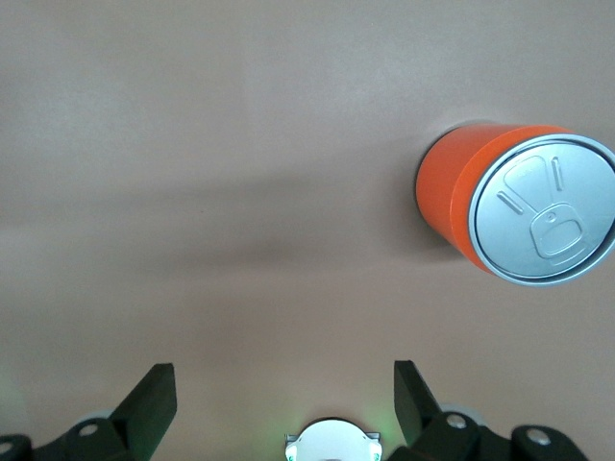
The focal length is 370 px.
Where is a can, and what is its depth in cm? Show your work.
Pixel: (520, 196)
Endpoints: (515, 125), (515, 282)
Apparent size = 282 − 125 = 157 px
Actual size ≈ 17.4 cm
Depth = focal length × actual size / apparent size = 370 × 17.4 / 157 = 41.0 cm
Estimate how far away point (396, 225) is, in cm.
61.1
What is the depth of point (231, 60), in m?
0.550
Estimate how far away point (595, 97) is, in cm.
54.2
